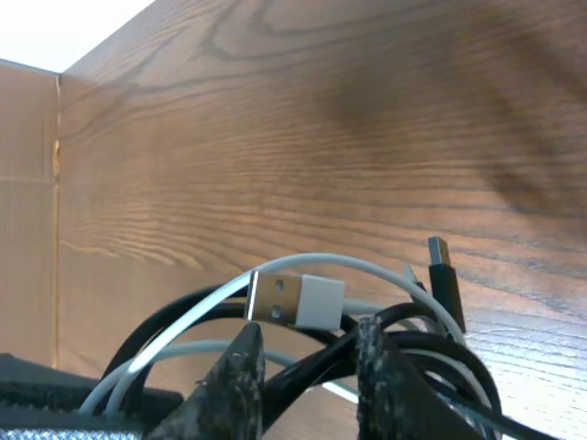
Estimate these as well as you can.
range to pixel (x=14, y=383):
11 cm
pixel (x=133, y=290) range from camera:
56 cm
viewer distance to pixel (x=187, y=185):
47 cm
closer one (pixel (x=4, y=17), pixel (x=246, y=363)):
Pixel (x=246, y=363)
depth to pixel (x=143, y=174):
55 cm
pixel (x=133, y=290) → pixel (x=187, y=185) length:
20 cm
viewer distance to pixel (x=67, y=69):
76 cm
